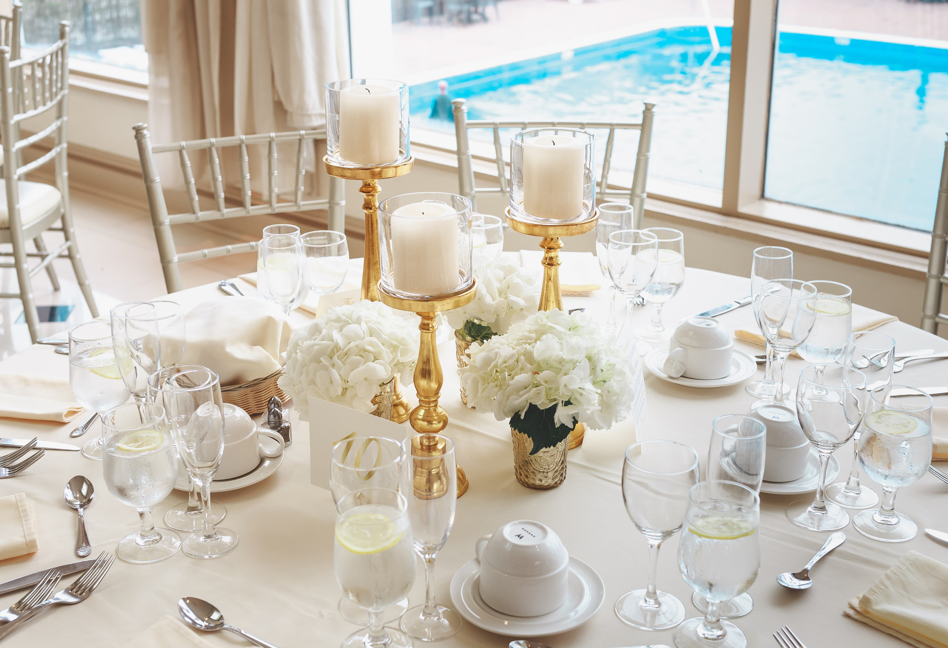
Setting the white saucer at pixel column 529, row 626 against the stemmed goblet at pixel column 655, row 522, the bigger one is the stemmed goblet.
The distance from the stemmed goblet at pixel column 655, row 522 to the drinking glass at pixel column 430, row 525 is 0.7ft.
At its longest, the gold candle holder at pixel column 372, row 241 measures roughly 1.0ft.
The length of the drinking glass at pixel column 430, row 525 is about 0.6ft.
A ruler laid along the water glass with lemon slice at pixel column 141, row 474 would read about 0.5ft.
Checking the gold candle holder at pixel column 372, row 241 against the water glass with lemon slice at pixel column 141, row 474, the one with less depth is the water glass with lemon slice.
